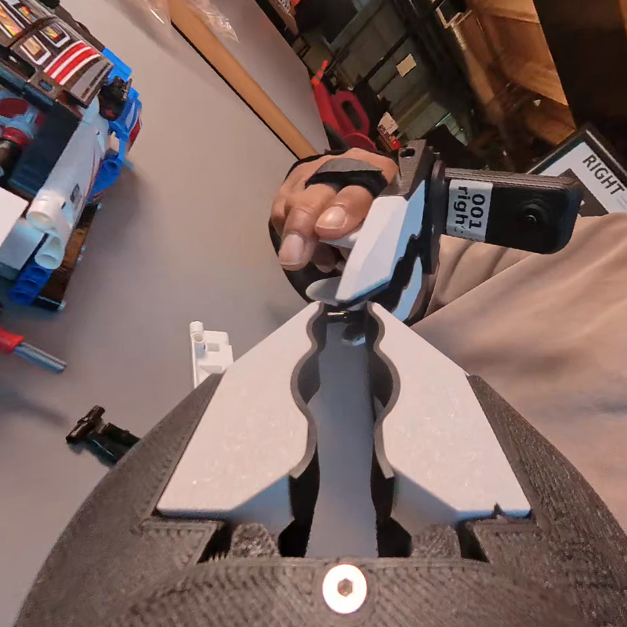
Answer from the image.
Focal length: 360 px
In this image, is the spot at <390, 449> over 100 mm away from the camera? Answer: no
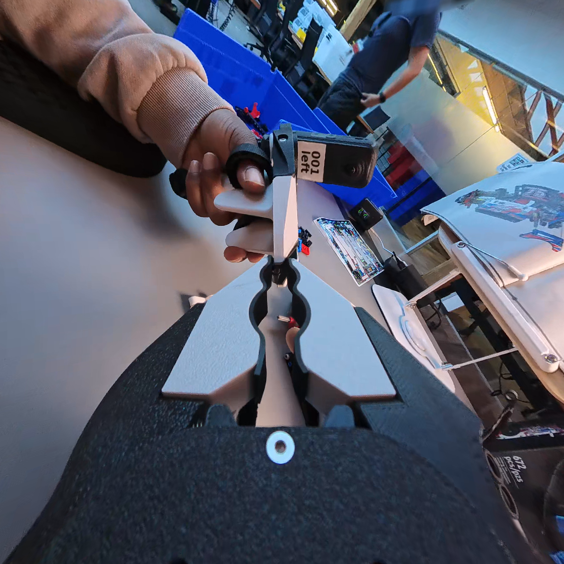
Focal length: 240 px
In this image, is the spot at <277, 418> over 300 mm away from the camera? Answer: no
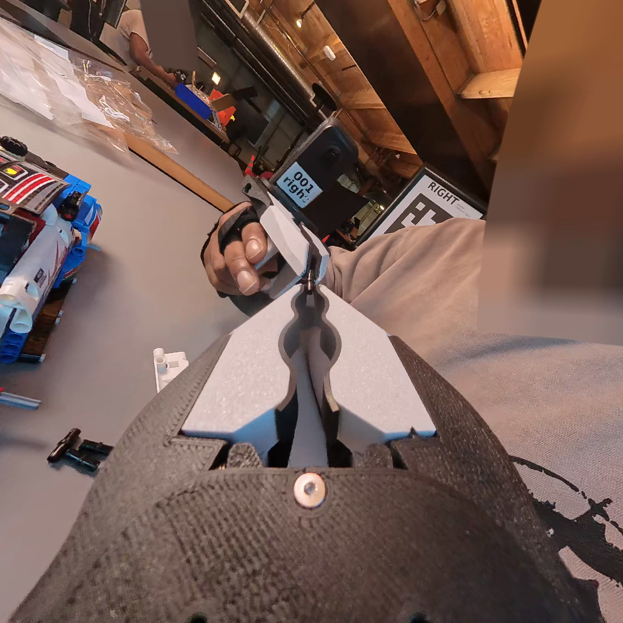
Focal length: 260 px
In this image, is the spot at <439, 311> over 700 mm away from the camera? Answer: no
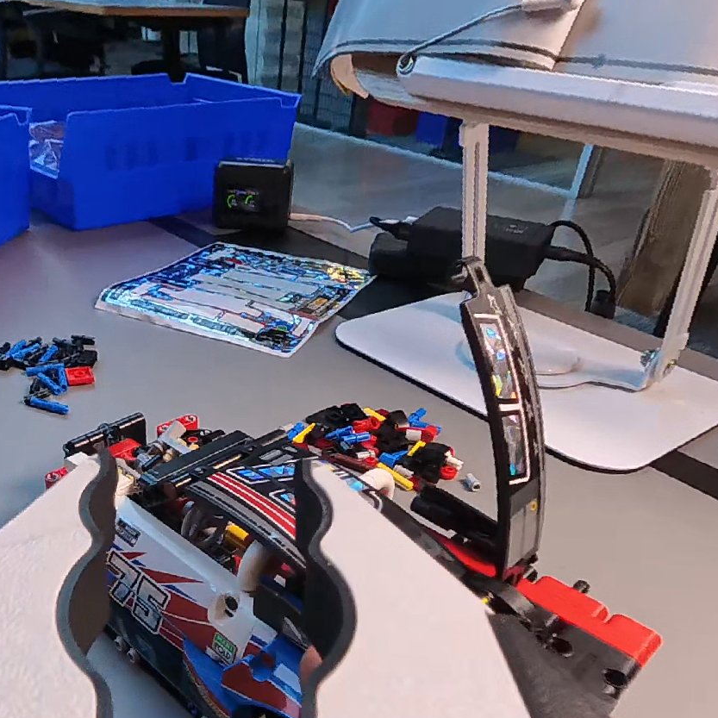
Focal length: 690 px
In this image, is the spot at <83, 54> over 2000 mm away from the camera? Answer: yes
